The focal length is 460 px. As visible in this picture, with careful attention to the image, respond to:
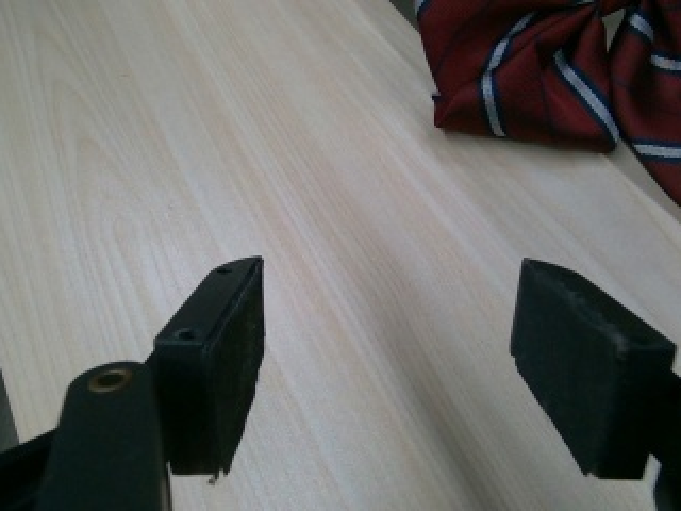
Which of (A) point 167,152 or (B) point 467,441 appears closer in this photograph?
(B) point 467,441

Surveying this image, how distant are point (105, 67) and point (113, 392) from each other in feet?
0.735

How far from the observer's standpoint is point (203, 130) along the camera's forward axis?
0.212 meters

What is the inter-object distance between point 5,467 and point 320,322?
0.119m

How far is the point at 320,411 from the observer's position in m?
0.167

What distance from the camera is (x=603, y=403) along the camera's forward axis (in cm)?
7.1

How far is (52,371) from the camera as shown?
0.628 ft

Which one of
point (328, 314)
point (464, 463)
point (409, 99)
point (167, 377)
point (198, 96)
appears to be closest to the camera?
point (167, 377)

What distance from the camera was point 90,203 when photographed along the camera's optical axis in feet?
0.697

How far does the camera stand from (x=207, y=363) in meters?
0.069

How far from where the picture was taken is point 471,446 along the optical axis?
154 millimetres

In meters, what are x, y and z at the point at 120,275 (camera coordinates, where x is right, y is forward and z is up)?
(-0.094, 0.198, -0.009)

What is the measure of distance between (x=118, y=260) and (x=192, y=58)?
0.104 metres

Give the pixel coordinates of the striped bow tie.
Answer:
(596, 81)

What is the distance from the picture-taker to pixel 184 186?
20.5 centimetres

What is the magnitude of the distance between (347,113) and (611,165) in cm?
10.6

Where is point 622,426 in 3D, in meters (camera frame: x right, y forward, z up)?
(0.043, 0.070, -0.026)

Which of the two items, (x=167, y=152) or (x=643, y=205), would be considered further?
(x=167, y=152)
